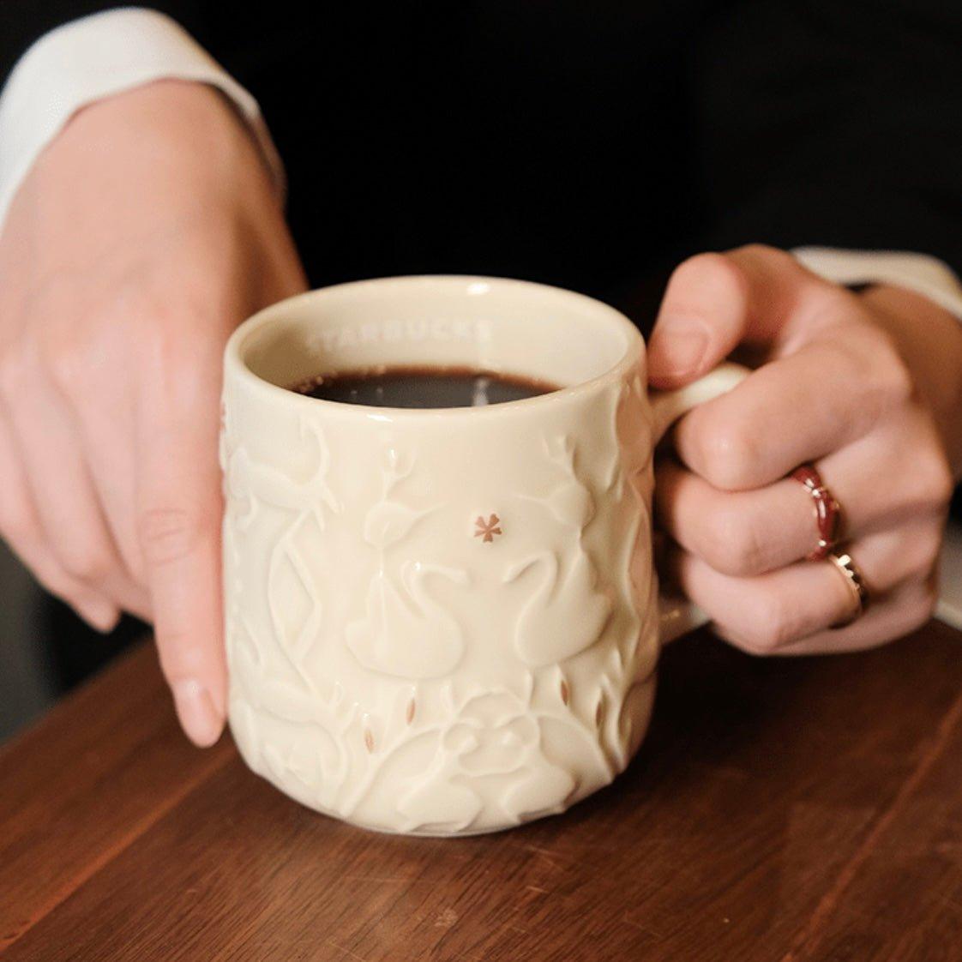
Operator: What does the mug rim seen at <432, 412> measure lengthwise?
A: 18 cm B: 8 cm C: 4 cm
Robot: B
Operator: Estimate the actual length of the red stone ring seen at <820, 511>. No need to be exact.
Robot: 2 cm
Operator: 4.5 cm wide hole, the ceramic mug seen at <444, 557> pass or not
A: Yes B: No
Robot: B
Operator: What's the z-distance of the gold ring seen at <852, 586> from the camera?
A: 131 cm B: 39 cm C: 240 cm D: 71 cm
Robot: B
